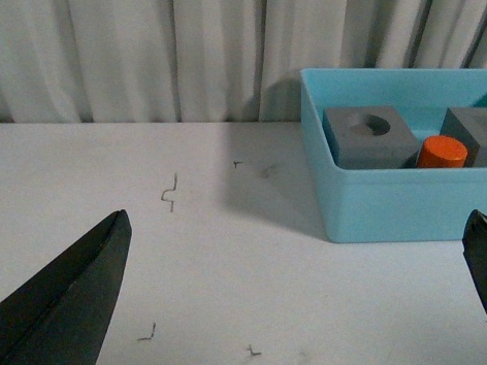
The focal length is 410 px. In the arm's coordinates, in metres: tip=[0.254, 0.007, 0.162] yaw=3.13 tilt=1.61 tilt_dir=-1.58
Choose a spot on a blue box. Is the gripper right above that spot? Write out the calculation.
Blue box: pixel (437, 200)
Going straight down, the gripper lands: below the image
Error right in the image ≈ 0.181 m
Error up in the image ≈ 0.244 m
Image right, in the arm's axes = (cos(yaw), sin(yaw)) = (cos(3.13), sin(3.13)) = (-1.000, 0.012)
Image up, in the arm's axes = (-sin(yaw), cos(yaw)) = (-0.012, -1.000)
Move = error right × image right + error up × image up = 0.181 × (-1.000, 0.012) + 0.244 × (-0.012, -1.000) = (-0.184, -0.242) m
Target = tip + move = (0.254, 0.007) + (-0.184, -0.242) = (0.070, -0.235) m
Length of the move = √((-0.184)² + (-0.242)²) = 0.304 m
Lined up (within 0.02 m)? 0.304 ≥ 0.02, so no
